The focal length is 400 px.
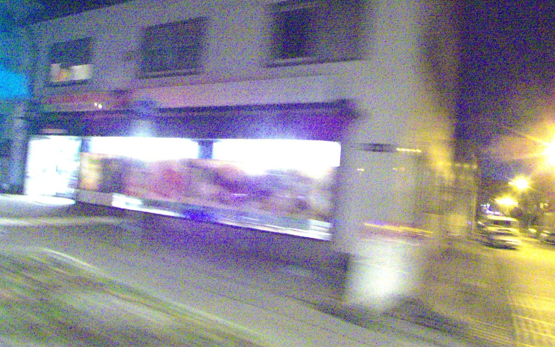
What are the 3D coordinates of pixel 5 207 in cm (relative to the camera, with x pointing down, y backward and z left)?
(93, -1075, 778)

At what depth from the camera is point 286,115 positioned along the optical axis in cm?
963

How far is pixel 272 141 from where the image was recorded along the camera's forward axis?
10.3m

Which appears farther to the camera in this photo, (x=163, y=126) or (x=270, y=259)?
(x=163, y=126)

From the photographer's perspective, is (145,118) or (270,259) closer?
(145,118)

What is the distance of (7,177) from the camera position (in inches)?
629

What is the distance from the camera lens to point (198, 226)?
1078 centimetres

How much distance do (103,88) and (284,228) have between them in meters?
8.54

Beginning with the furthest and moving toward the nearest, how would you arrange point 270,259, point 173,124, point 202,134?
point 173,124 > point 202,134 > point 270,259

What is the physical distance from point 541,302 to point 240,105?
8073 mm

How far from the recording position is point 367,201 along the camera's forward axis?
9.24 m

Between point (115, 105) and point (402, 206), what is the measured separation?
890 centimetres

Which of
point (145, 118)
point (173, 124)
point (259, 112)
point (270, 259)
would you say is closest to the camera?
point (145, 118)

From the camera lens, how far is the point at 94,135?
13.0 m

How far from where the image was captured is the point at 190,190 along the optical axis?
11006 millimetres

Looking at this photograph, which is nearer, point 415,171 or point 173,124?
point 415,171

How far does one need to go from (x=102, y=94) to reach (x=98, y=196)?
3.25 m

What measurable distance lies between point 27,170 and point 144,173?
20.6ft

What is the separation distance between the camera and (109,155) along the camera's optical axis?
12629 millimetres

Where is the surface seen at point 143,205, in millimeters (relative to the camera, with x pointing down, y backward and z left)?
(981, -12061, 4198)

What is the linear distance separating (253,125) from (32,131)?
995cm

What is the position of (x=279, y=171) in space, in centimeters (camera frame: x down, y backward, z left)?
(-6, -982, -4)

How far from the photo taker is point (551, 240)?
158ft
